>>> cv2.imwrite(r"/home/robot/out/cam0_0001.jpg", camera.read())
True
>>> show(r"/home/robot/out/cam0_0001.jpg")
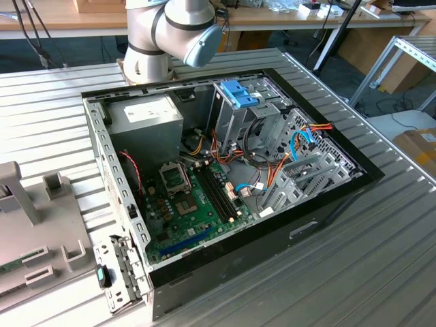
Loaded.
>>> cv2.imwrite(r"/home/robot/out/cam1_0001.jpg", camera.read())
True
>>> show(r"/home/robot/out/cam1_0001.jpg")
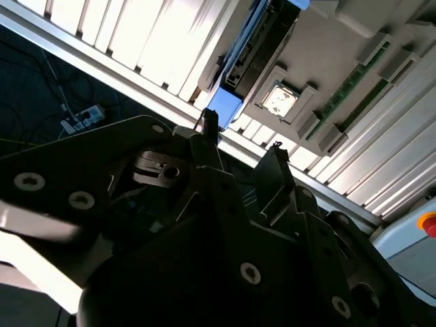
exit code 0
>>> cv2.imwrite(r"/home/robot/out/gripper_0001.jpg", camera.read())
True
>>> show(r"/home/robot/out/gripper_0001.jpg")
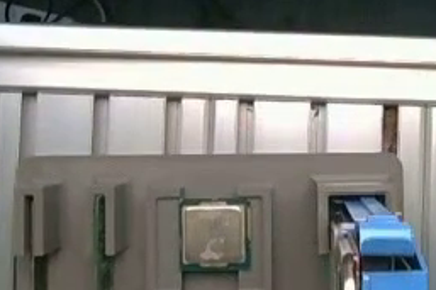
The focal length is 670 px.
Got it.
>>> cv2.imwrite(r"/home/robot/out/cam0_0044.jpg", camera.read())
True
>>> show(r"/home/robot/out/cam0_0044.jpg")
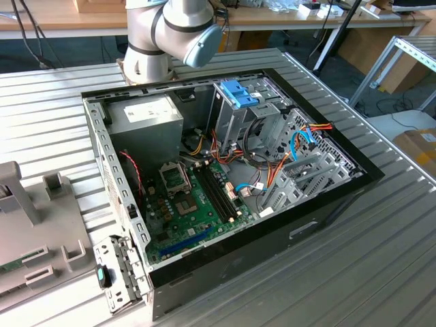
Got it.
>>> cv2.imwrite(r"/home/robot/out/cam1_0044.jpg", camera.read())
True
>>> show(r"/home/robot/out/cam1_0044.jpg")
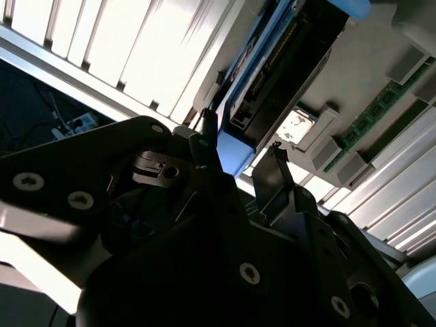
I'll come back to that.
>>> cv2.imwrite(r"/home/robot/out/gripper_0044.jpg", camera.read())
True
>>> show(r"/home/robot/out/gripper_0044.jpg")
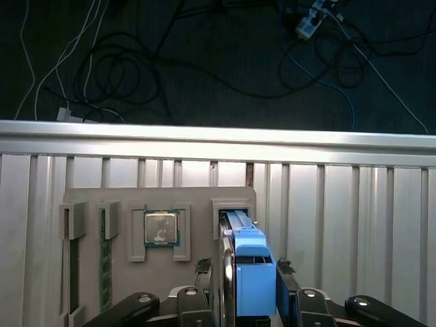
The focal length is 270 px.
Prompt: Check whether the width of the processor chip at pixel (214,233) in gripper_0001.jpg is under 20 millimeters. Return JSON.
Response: {"estimate": false}

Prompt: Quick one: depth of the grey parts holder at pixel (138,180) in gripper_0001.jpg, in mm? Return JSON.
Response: {"estimate_mm": 357}

